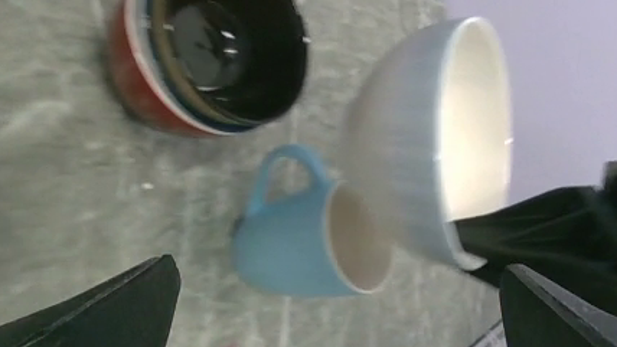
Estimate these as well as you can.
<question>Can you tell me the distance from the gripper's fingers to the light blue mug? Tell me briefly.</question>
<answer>218 mm in a straight line.</answer>
